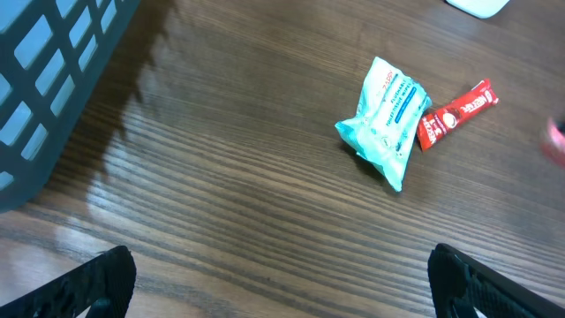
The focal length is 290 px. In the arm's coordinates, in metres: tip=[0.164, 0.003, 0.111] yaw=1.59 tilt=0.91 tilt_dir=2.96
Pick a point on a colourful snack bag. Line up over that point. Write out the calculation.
Colourful snack bag: at (380, 132)
Where the gripper would land: (236, 275)
Error right in the picture ≈ 0.115 m
Error up in the picture ≈ 0.122 m
Picture right, in the arm's axes = (cos(yaw), sin(yaw)) = (cos(1.59), sin(1.59)) = (-0.019, 1.000)
Picture up, in the arm's axes = (-sin(yaw), cos(yaw)) = (-1.000, -0.019)
Move = error right × picture right + error up × picture up = 0.115 × (-0.019, 1.000) + 0.122 × (-1.000, -0.019) = (-0.124, 0.113) m
Target = tip + move = (0.164, 0.003) + (-0.124, 0.113) = (0.040, 0.116) m
Distance to move = √((-0.124)² + 0.113²) = 0.168 m
Lined up to begin with (within 0.02 m)? 0.168 ≥ 0.02, so no
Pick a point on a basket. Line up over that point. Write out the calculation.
Basket: at (59, 34)
Where the gripper would land: (236, 275)
Error right in the picture ≈ -0.114 m
Error up in the picture ≈ 0.114 m
Picture right, in the arm's axes = (cos(yaw), sin(yaw)) = (cos(1.59), sin(1.59)) = (-0.019, 1.000)
Picture up, in the arm's axes = (-sin(yaw), cos(yaw)) = (-1.000, -0.019)
Move = error right × picture right + error up × picture up = -0.114 × (-0.019, 1.000) + 0.114 × (-1.000, -0.019) = (-0.112, -0.116) m
Target = tip + move = (0.164, 0.003) + (-0.112, -0.116) = (0.052, -0.113) m
Distance to move = √((-0.112)² + (-0.116)²) = 0.161 m
Lined up to begin with (within 0.02 m)? 0.161 ≥ 0.02, so no
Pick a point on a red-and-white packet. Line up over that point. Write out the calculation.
Red-and-white packet: at (440, 122)
Where the gripper would land: (236, 275)
Error right in the picture ≈ 0.206 m
Error up in the picture ≈ 0.158 m
Picture right, in the arm's axes = (cos(yaw), sin(yaw)) = (cos(1.59), sin(1.59)) = (-0.019, 1.000)
Picture up, in the arm's axes = (-sin(yaw), cos(yaw)) = (-1.000, -0.019)
Move = error right × picture right + error up × picture up = 0.206 × (-0.019, 1.000) + 0.158 × (-1.000, -0.019) = (-0.162, 0.203) m
Target = tip + move = (0.164, 0.003) + (-0.162, 0.203) = (0.002, 0.206) m
Distance to move = √((-0.162)² + 0.203²) = 0.260 m
Lined up to begin with (within 0.02 m)? 0.260 ≥ 0.02, so no
